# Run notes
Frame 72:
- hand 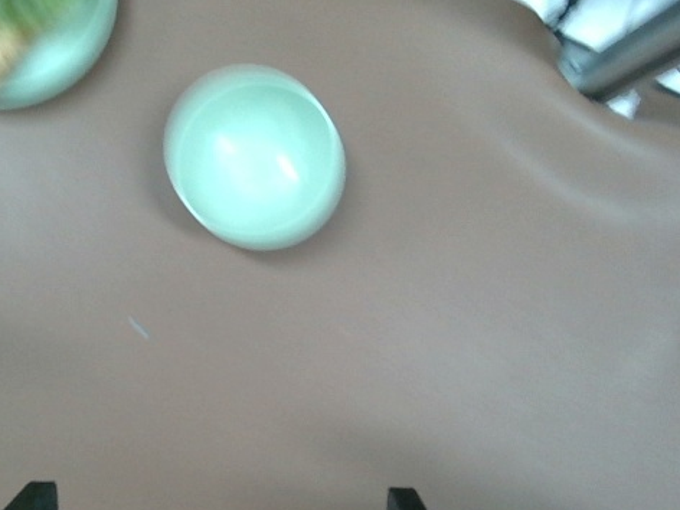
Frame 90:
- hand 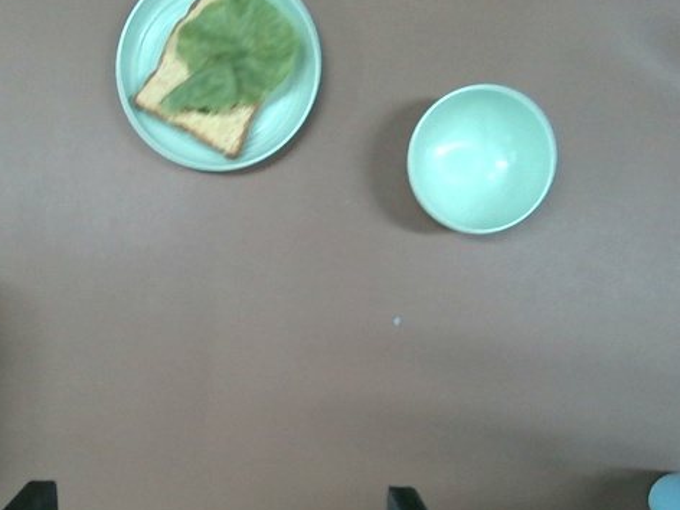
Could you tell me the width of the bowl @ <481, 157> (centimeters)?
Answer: My estimate is 13.8 centimeters.
